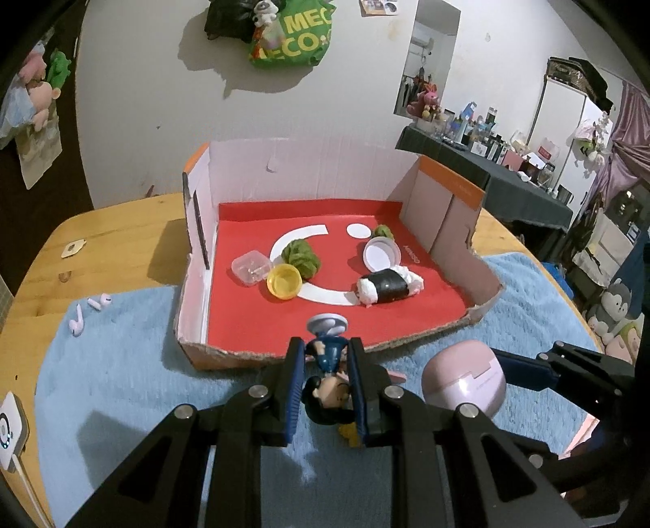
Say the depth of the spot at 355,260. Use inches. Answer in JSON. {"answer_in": 11.0}
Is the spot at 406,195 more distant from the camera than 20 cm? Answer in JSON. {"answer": true}
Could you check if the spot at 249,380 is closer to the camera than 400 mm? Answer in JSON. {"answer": true}
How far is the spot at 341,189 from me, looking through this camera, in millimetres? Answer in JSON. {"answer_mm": 313}
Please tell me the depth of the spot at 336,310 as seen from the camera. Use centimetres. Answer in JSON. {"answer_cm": 21.8}
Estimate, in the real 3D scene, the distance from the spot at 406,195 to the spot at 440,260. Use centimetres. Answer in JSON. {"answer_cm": 11.2}
